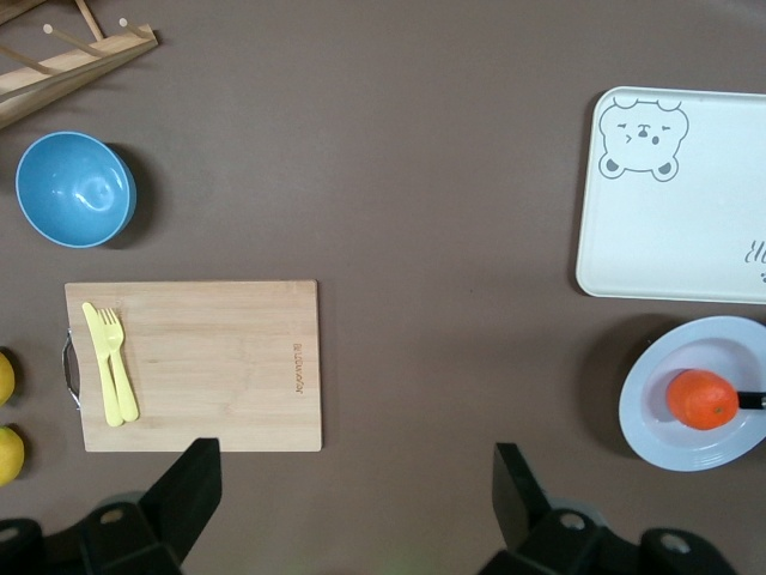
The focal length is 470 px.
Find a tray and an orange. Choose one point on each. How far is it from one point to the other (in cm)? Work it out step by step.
Tray: pixel (674, 227), depth ≈ 60.9 cm
Orange: pixel (703, 400), depth ≈ 58.6 cm
Gap in the image plane ≈ 22.6 cm
Depth gap = 60.9 − 58.6 = 2.3 cm
Straight-line distance = √(gap in the image plane² + depth gap²) = √(22.6² + 2.3²) = 22.7 cm
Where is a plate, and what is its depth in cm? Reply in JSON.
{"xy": [724, 344], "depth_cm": 61.9}
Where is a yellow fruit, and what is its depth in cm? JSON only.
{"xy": [6, 370], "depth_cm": 60.7}
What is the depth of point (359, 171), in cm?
59.5
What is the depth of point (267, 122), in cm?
58.3
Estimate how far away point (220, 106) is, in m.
0.580
